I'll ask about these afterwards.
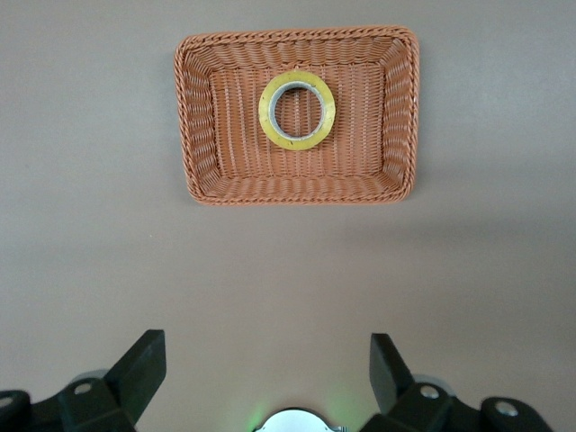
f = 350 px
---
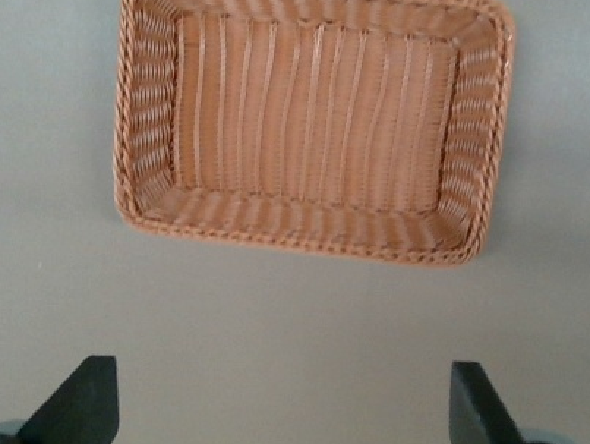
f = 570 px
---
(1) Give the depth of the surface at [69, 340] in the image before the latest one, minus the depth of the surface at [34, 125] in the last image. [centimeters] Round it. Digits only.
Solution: 11
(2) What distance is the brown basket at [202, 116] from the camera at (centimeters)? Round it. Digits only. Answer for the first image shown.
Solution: 55
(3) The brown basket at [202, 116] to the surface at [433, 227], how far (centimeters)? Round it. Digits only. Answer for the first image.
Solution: 42
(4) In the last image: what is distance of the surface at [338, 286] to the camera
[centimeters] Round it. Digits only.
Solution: 60
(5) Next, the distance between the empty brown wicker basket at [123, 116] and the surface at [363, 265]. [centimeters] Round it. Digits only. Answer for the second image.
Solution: 28
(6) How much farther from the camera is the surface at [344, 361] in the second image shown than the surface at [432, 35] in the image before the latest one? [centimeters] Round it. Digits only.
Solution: 10
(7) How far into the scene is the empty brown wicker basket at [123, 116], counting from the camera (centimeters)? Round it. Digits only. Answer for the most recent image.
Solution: 51
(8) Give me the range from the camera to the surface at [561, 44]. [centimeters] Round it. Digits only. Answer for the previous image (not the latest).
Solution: 52
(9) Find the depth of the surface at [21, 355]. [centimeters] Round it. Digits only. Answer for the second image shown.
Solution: 65
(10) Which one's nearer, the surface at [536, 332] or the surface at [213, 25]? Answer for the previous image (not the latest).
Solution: surface at [213, 25]
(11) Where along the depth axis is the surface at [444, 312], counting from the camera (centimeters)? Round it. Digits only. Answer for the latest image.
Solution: 60
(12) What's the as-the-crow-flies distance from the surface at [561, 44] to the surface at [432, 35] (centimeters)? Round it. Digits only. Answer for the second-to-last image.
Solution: 19
